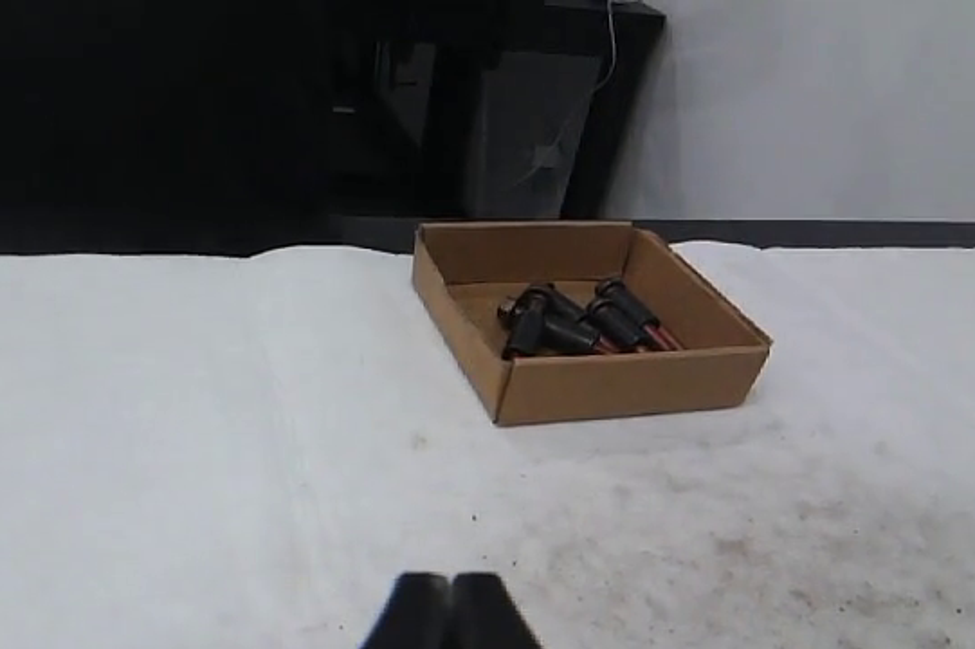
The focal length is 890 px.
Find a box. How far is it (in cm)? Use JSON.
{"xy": [471, 265], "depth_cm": 55.9}
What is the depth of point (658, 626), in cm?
35.2
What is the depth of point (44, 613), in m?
0.311
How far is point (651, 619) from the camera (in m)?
0.354
